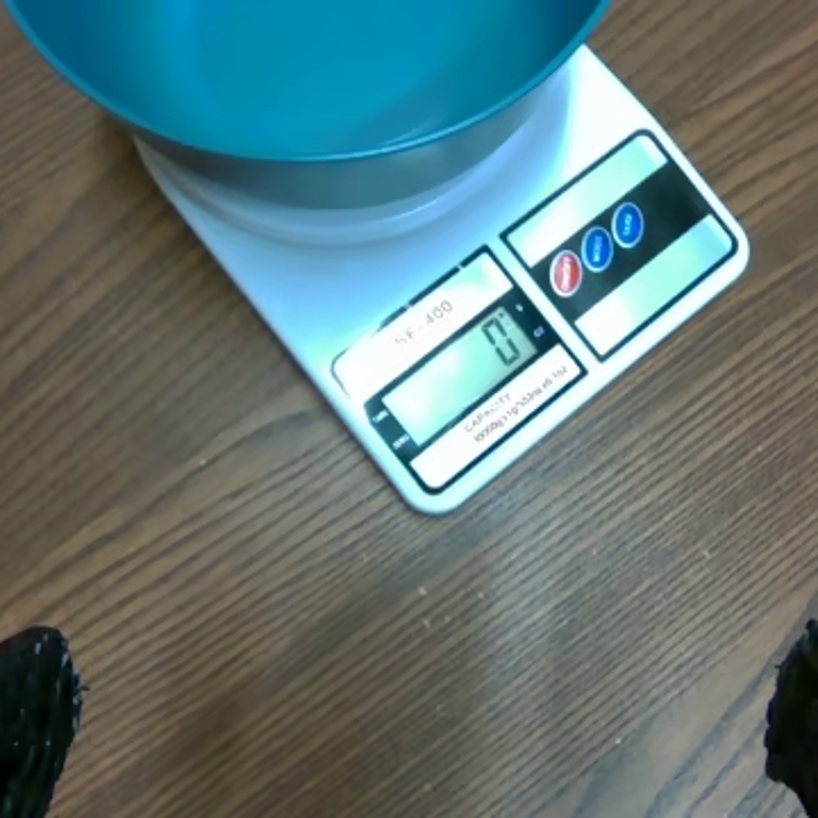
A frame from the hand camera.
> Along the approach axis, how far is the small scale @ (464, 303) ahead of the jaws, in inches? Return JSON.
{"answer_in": 6.6}
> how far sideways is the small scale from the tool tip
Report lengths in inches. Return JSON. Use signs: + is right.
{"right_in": 0.3}
